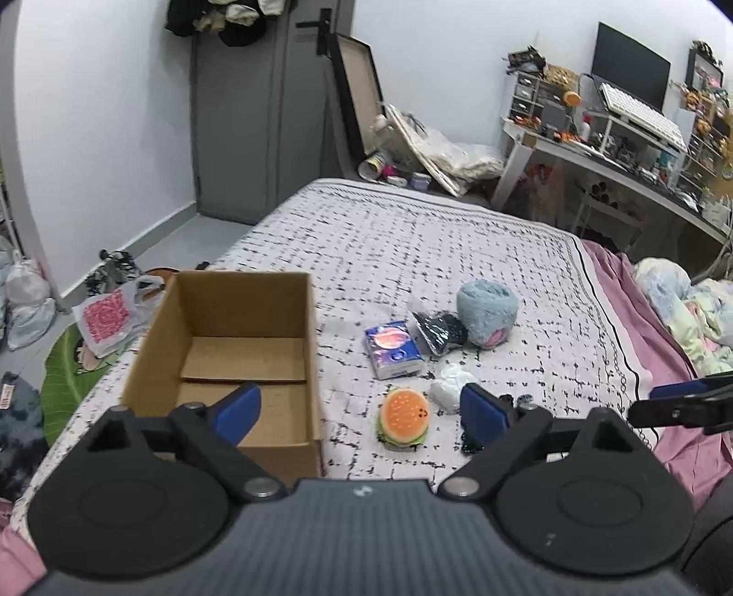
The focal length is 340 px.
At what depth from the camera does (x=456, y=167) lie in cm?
93.8

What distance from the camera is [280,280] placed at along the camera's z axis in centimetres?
35.5

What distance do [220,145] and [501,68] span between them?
1.28m

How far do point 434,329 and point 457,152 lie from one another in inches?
31.25

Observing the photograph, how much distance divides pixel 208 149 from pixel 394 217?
1.25 meters

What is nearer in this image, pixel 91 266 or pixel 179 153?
pixel 91 266

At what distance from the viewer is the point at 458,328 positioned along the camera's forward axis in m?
0.41

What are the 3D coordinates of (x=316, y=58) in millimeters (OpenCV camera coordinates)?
(-183, -972, 1084)

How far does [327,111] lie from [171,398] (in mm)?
1262

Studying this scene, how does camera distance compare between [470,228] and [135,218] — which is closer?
[470,228]

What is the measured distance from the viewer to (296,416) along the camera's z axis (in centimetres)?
32.2

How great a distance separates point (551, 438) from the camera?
79 millimetres

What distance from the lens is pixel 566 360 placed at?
0.38 meters

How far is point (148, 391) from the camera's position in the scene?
0.830 feet

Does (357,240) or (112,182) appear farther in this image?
(112,182)

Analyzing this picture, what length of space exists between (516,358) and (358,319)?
20.7 cm

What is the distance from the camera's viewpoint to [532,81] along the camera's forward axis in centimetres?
82.5

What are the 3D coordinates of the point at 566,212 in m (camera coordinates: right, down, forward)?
(0.722, -0.328, 1.024)

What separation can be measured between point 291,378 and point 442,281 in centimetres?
29.6

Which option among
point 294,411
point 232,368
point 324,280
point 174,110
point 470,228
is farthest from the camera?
point 174,110

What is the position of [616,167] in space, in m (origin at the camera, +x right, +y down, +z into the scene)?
(0.721, -0.393, 0.710)

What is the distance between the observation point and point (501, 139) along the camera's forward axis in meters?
1.07

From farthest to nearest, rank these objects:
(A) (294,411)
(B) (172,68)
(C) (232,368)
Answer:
(B) (172,68) → (C) (232,368) → (A) (294,411)
